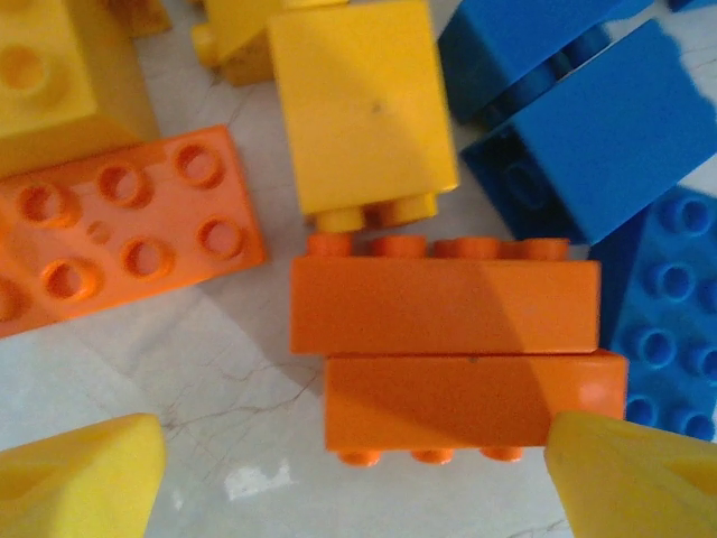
Which is nearer the left edge of the frame, the orange brick located at column 113, row 229 or the small dark-blue lego located at column 603, row 142? -> the orange brick
Turning the photo upside down by flipping it top to bottom, on which side would the orange brick located at column 113, row 229 appear, left or right? -> left
